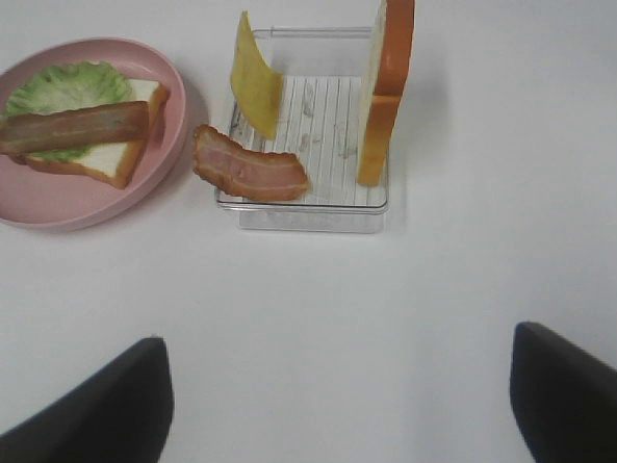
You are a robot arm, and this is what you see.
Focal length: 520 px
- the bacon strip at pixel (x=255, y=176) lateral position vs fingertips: left 2.2 inches
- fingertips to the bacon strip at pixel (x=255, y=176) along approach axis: 12.3 inches
